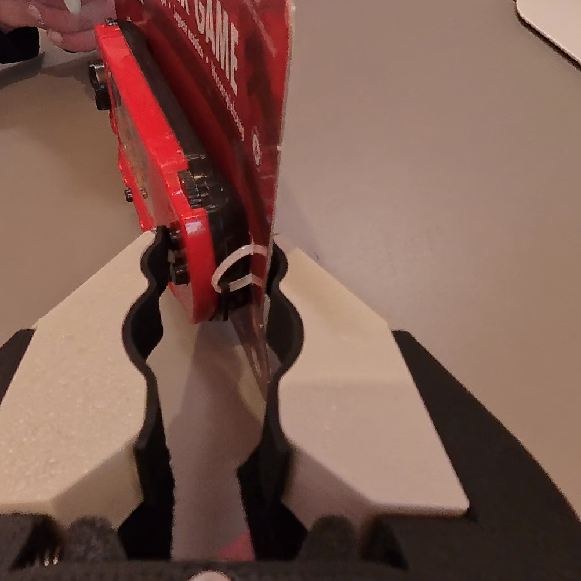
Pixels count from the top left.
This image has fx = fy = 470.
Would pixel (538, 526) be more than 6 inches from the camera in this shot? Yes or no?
No
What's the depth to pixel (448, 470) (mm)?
73 millimetres
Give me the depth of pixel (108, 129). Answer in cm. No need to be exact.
30 centimetres
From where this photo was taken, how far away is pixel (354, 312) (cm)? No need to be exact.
10 centimetres
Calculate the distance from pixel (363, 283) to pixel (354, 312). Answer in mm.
104 millimetres
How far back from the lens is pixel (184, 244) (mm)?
129 millimetres
